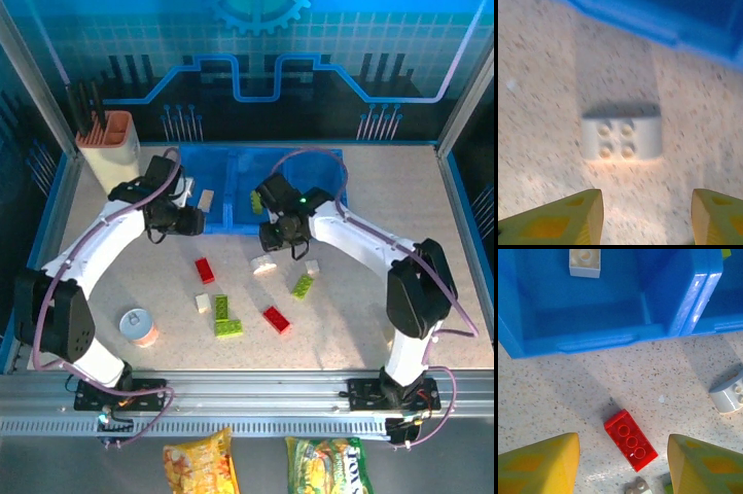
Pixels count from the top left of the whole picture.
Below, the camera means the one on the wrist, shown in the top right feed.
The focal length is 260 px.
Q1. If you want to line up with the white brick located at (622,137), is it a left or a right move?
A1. Left

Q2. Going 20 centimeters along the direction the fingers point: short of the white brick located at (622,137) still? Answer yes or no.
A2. No

